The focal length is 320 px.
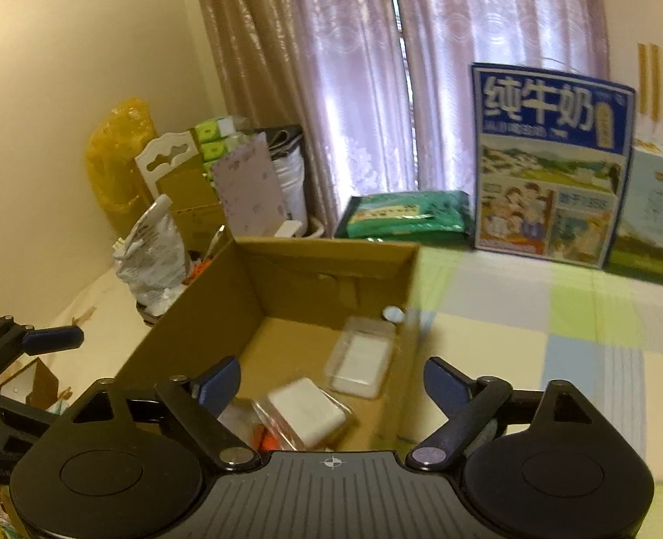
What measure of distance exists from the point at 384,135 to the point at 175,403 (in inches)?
58.66

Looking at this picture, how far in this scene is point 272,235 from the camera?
52.14 inches

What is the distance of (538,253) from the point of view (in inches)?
16.75

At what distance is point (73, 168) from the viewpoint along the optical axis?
105.2cm

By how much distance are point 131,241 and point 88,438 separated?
1.005 m

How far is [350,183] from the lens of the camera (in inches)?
63.35

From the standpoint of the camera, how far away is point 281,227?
1395 millimetres

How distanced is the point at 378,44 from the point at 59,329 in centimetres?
141.5

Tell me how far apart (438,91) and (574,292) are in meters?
1.100

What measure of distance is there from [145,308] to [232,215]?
0.425 m

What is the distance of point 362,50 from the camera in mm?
1173

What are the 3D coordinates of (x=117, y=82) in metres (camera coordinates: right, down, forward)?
(-1.006, -0.893, 1.116)

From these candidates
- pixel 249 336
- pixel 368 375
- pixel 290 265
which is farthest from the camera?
pixel 249 336

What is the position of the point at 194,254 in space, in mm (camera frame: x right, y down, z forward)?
(-480, -54, 1083)

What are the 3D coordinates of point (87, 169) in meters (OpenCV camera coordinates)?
(-1.060, -0.448, 1.087)

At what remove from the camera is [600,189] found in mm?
319

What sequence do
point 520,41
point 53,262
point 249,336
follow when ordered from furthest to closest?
point 53,262 → point 520,41 → point 249,336

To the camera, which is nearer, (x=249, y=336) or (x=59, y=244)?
(x=249, y=336)

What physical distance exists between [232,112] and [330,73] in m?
0.632

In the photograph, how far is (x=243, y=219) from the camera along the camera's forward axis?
44.43 inches

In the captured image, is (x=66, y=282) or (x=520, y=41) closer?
(x=520, y=41)

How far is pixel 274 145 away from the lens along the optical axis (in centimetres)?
134.4

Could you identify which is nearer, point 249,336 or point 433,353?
point 433,353
